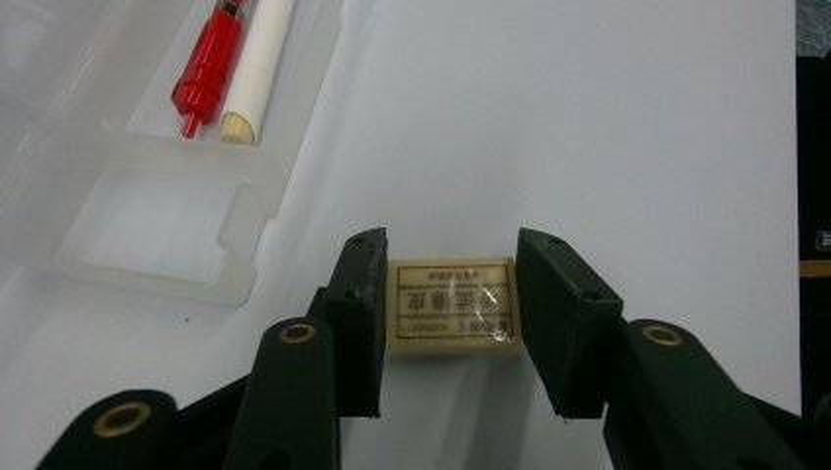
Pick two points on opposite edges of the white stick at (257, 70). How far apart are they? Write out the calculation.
True span ≈ 1.3 cm
Edges: (237, 64), (275, 75)
Span in pixels = √((275 − 237)² + (75 − 64)²) = 40 px
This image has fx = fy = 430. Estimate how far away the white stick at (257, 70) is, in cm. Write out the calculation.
Depth = focal length × true span ÷ span in pixels = 430 × 1.3 ÷ 40 = 14.0 cm
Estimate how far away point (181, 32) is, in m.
0.171
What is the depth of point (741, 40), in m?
0.150
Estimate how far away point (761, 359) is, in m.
0.107
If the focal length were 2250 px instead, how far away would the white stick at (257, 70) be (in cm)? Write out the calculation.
Depth = focal length × true span ÷ span in pixels = 2250 × 1.3 ÷ 40 = 73.1 cm
